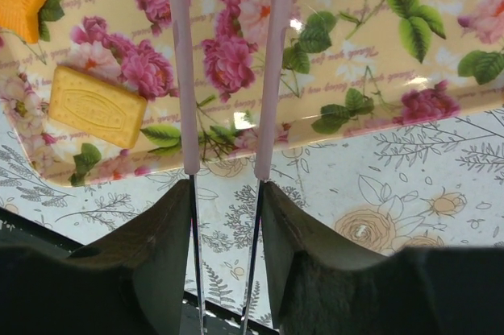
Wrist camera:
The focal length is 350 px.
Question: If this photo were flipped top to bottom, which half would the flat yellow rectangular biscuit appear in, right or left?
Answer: Left.

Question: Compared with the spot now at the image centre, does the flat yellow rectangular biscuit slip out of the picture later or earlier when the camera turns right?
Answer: Earlier.

